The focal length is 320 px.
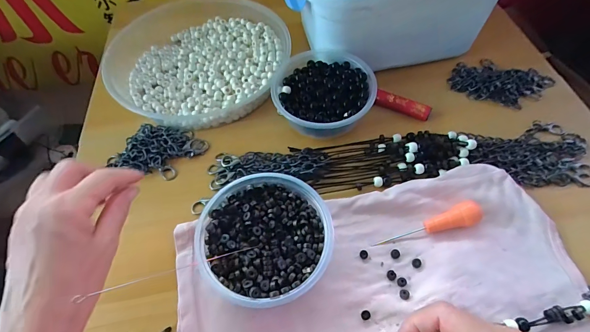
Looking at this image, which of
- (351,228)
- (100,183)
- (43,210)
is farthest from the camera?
(351,228)

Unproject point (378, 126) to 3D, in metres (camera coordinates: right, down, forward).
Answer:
(0.095, -0.045, 0.369)

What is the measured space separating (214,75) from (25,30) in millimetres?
408

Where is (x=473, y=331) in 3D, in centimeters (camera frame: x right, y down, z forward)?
(11.6, 10.7, 21.0)

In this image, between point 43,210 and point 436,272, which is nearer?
point 43,210

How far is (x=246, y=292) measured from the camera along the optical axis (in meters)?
0.24

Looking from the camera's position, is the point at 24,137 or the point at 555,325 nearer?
the point at 555,325

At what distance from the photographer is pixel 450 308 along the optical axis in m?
0.22

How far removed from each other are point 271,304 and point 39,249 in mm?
157

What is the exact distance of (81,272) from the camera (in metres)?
0.21

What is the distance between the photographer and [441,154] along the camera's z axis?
1.091 feet

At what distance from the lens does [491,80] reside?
0.39 meters

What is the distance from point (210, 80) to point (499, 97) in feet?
1.15

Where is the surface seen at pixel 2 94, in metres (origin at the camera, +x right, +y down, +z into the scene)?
(-0.585, -0.143, 0.648)

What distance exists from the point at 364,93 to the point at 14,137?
57.4cm

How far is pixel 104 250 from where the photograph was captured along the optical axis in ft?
0.77

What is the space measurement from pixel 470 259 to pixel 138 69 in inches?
17.48

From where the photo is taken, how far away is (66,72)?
62.7 centimetres

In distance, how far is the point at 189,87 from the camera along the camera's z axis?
40.3 cm

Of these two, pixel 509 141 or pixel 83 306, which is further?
pixel 509 141

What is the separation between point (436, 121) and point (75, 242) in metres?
0.36

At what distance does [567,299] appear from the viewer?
0.867ft

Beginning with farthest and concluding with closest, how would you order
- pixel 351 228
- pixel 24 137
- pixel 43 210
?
pixel 24 137 → pixel 351 228 → pixel 43 210
